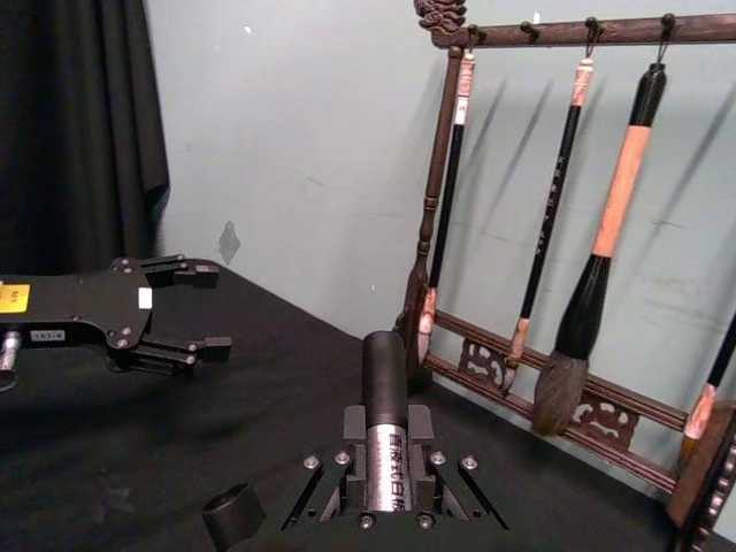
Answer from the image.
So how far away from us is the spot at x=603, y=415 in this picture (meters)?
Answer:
0.328 m
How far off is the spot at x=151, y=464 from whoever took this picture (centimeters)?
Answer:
34.3 cm
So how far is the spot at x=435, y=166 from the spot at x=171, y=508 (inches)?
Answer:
12.7 in
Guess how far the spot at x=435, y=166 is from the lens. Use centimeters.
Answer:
37.8 cm
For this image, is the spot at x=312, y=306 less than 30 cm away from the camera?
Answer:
no
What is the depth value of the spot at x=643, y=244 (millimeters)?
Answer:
339 mm
